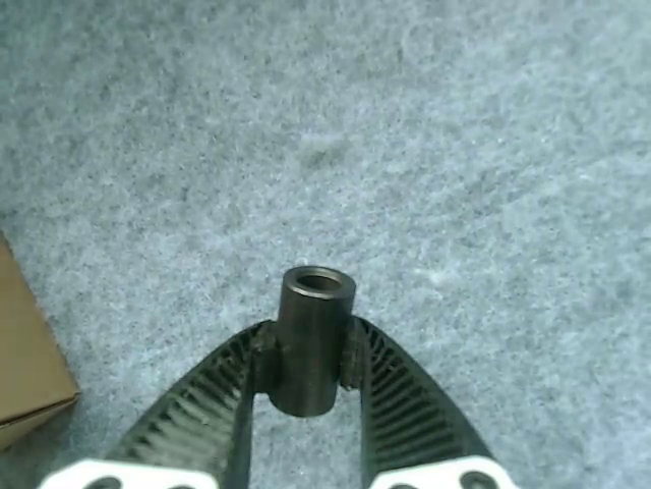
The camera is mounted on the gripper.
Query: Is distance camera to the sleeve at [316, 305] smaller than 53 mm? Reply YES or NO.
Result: NO
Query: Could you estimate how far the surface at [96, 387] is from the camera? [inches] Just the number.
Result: 6.7
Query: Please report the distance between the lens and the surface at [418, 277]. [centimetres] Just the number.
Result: 14.8
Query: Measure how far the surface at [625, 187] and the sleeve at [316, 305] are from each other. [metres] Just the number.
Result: 0.102
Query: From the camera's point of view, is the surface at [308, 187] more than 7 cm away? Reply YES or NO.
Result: YES
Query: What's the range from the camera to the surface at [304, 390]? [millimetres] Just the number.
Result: 109
